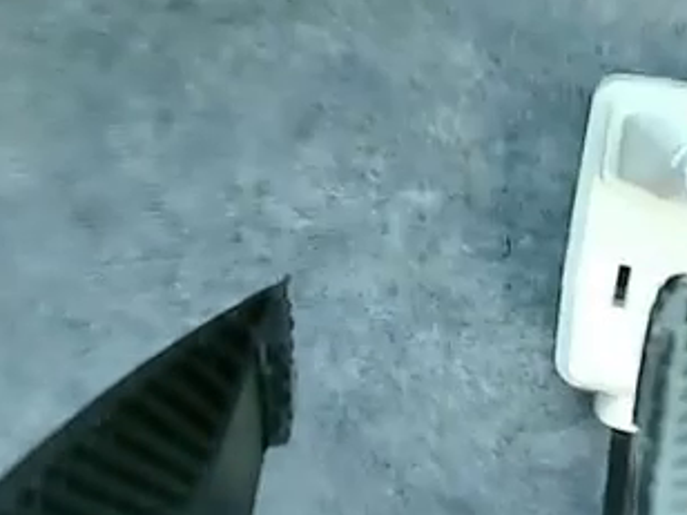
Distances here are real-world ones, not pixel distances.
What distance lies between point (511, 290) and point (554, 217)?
0.052 feet

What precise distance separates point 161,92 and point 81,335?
5.3 cm

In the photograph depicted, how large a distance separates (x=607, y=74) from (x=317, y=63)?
0.052m

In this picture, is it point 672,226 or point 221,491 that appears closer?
point 221,491

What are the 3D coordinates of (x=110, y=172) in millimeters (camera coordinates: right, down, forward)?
(-46, -17, 199)

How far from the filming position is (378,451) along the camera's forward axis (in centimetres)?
19.8

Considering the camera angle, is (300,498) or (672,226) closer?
(672,226)

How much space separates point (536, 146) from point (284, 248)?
5.2cm

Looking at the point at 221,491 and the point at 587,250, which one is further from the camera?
the point at 587,250

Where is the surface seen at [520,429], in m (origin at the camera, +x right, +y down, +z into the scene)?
(0.033, 0.032, 0.190)

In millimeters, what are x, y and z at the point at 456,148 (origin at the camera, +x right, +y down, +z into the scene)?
(20, -20, 182)

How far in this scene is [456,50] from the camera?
179 millimetres

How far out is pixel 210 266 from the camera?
198 mm

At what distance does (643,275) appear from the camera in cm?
15.9

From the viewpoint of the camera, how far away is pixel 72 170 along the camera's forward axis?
0.201 m

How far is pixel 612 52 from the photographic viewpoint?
0.172 m

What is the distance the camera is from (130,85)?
0.195 meters

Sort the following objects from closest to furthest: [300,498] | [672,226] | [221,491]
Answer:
[221,491]
[672,226]
[300,498]

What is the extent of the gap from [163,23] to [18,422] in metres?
0.089

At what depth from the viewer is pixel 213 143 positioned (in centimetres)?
19.4

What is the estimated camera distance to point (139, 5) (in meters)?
0.191

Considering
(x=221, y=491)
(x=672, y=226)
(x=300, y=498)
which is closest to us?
(x=221, y=491)
